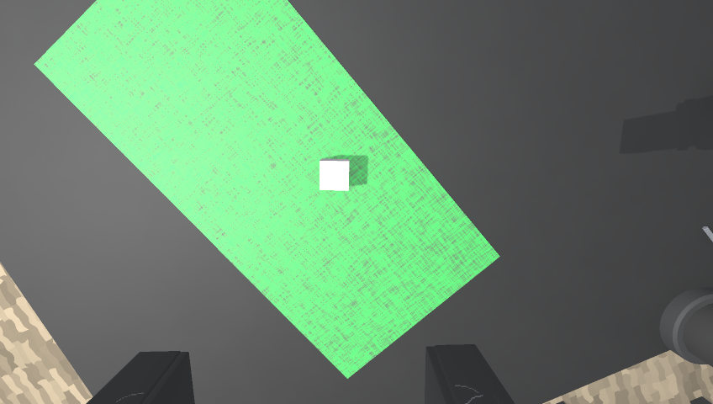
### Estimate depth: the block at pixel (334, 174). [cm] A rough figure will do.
About 37 cm

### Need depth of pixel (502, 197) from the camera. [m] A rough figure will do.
About 0.41 m

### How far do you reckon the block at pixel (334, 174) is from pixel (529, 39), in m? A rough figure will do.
About 0.25 m

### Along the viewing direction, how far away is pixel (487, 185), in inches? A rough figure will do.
About 16 in

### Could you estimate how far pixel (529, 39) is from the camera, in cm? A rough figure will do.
About 38 cm

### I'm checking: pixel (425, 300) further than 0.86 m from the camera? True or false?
False

